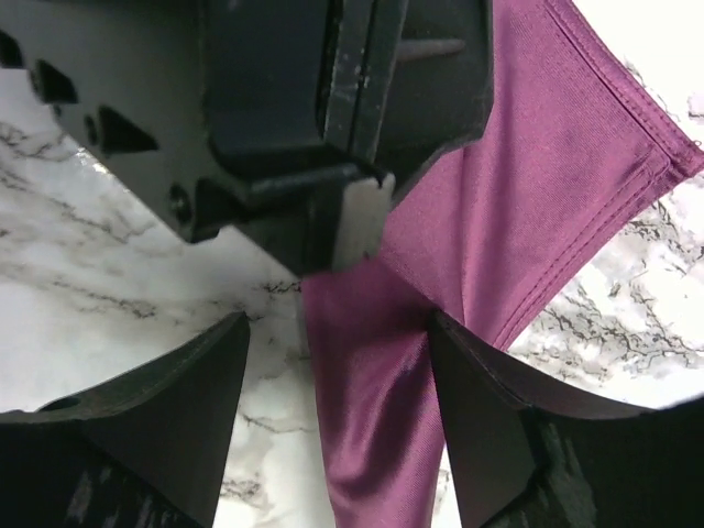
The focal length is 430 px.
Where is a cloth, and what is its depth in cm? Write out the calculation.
Location: (578, 151)
Edges: (322, 444), (616, 60)
Apparent span = √((616 − 322)² + (444 − 60)²) = 484 px
True span ≈ 17.5 cm
Distance from the camera = focal length × true span / apparent span = 430 × 17.5 / 484 = 15.5 cm
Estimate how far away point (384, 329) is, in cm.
16.2
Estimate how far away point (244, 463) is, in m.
0.179
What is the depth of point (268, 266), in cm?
14.8
